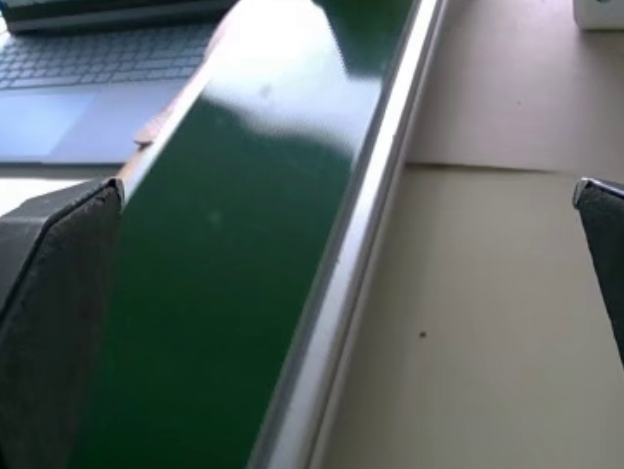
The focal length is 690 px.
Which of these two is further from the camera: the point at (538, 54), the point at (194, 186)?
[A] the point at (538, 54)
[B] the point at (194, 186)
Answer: [A] the point at (538, 54)
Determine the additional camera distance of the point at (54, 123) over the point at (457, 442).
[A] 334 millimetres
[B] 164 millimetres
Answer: [A] 334 millimetres
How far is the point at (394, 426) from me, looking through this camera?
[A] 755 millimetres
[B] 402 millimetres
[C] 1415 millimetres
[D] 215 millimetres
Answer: [D] 215 millimetres
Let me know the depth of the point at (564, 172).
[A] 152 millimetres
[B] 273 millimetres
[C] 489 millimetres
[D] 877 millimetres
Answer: [B] 273 millimetres
